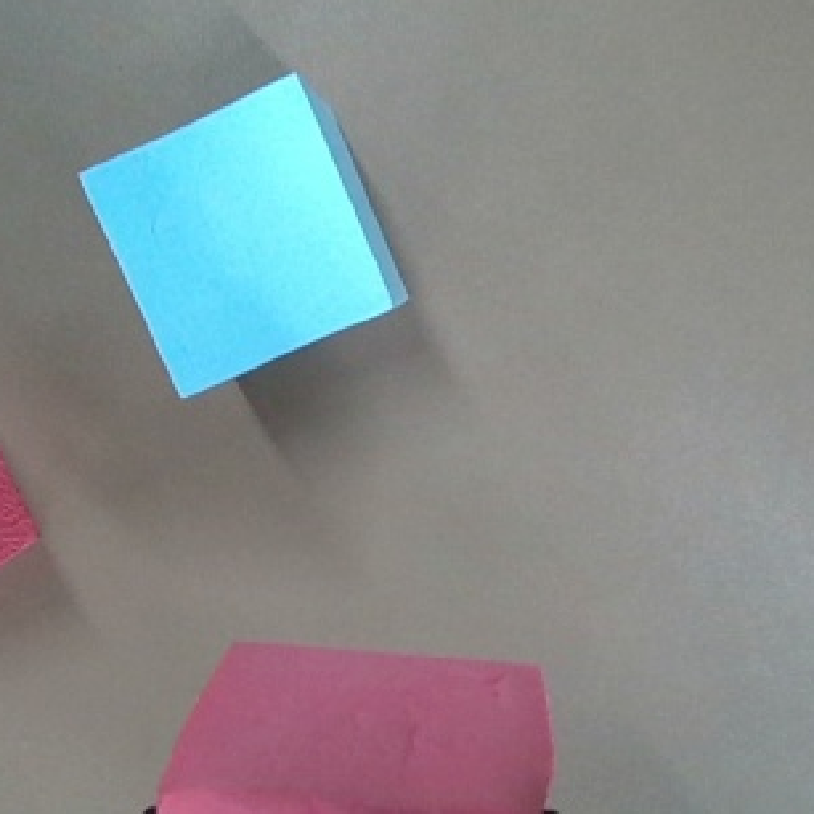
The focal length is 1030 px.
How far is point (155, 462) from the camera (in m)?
0.33
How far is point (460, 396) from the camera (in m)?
0.32
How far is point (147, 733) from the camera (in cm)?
34.8
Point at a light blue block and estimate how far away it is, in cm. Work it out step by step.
Position in the image: (242, 234)
Edge pixels: (194, 123), (299, 349)
Apparent size = sqrt((299 - 194)**2 + (349 - 123)**2) = 249 px
Actual size ~ 5.8 cm
Depth = focal length * actual size / apparent size = 1030 * 5.8 / 249 = 24.0 cm
